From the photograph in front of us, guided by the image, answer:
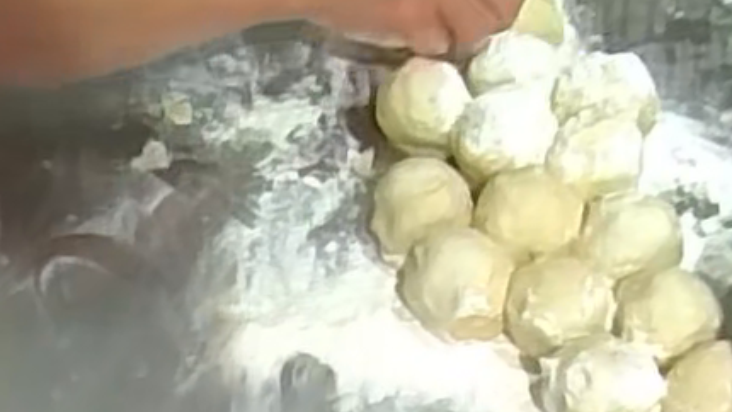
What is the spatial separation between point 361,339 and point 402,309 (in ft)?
0.091

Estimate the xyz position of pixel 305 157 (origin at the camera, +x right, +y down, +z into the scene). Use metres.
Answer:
(-0.036, -0.028, 0.687)

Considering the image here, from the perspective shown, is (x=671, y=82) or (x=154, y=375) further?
(x=671, y=82)

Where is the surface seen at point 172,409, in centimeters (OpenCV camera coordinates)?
(-9.8, 10.4, 58.1)

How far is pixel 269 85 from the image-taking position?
722 mm

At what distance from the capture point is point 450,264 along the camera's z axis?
1.920 ft

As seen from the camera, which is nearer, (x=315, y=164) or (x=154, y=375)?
(x=154, y=375)

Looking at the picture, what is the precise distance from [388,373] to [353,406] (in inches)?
0.99

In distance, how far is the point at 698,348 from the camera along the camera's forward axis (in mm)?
554

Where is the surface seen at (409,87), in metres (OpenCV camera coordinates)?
(0.023, -0.064, 0.653)

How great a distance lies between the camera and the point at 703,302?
22.11 inches

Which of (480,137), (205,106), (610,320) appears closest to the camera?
(610,320)

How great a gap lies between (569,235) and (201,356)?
0.197m

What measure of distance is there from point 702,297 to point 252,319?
221mm

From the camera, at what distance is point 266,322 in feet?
1.995

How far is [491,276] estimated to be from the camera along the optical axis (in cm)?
59.0

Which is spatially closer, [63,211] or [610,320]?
[610,320]

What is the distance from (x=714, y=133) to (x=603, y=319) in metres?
0.181

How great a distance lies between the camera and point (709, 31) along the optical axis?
753mm

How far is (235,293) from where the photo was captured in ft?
2.046

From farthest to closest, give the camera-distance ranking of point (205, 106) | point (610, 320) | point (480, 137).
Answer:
1. point (205, 106)
2. point (480, 137)
3. point (610, 320)

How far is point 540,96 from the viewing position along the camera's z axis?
0.653 meters

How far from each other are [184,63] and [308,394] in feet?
0.819
